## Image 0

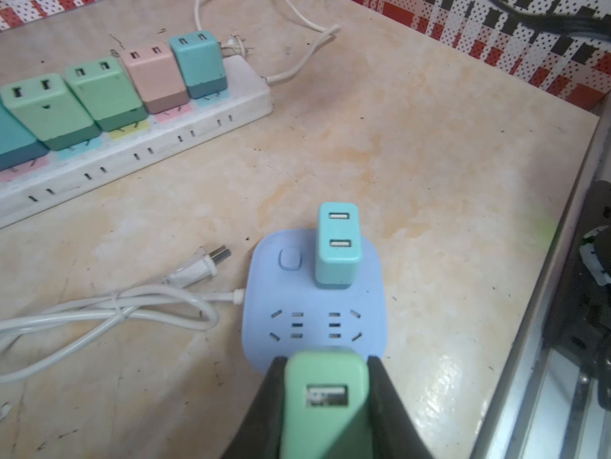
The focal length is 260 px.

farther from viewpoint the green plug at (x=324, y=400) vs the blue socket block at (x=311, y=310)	the blue socket block
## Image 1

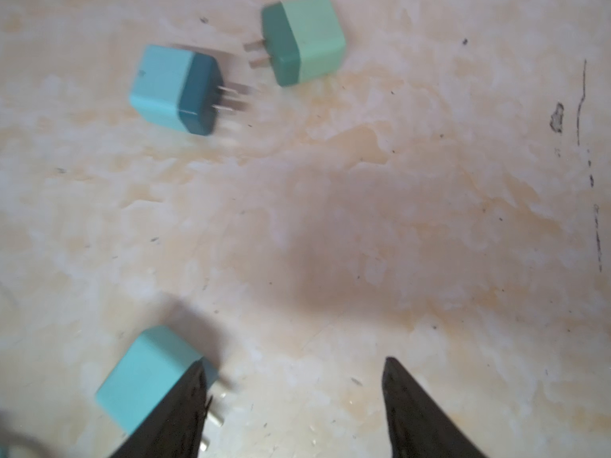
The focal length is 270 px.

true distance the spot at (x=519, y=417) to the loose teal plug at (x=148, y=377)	0.212 meters
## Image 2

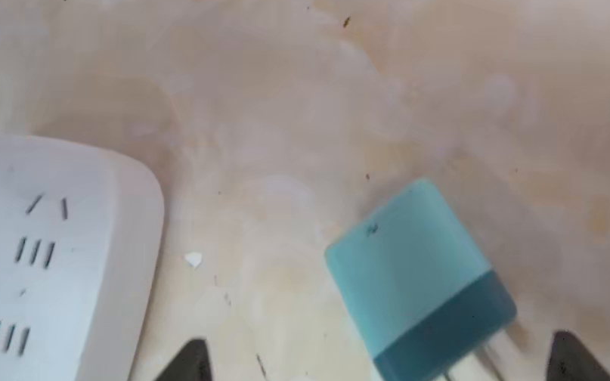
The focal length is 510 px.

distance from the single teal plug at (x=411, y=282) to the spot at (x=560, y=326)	0.050 meters
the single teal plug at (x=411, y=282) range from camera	0.147 meters
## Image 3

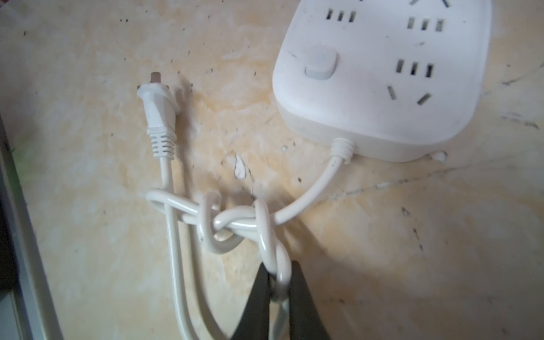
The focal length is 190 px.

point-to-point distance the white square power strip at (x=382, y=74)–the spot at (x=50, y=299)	0.250 meters
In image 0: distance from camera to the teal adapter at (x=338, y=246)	0.150 meters
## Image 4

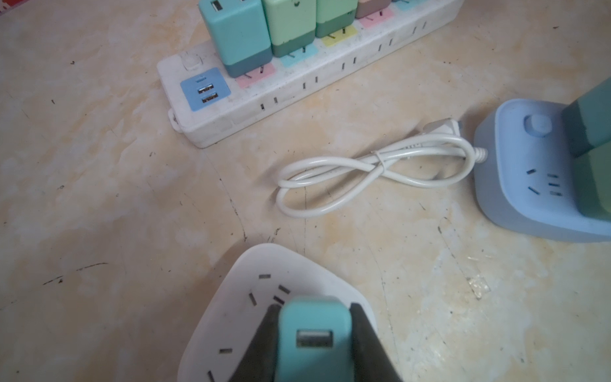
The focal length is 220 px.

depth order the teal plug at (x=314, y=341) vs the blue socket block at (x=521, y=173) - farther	the blue socket block
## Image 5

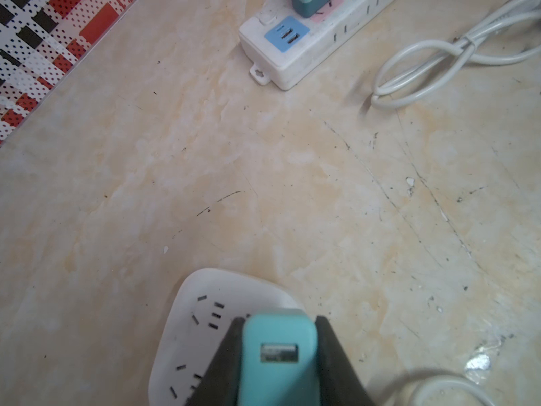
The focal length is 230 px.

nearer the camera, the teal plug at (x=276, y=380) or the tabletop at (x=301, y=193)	the teal plug
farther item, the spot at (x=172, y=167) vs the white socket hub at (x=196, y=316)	the spot at (x=172, y=167)
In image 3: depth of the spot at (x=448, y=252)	0.095 meters
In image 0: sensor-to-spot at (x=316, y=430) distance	0.071 meters
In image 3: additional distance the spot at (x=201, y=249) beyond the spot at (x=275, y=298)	0.036 meters
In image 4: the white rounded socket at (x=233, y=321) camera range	0.150 meters
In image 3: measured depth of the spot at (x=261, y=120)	0.134 meters
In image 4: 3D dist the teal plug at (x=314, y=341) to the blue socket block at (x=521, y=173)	0.178 meters
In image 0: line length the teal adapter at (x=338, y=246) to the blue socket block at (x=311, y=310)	0.052 meters
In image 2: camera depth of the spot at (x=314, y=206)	0.190 meters
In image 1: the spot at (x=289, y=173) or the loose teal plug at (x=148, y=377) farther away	the spot at (x=289, y=173)
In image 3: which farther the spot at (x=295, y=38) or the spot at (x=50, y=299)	the spot at (x=50, y=299)
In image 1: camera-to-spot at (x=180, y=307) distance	0.160 meters
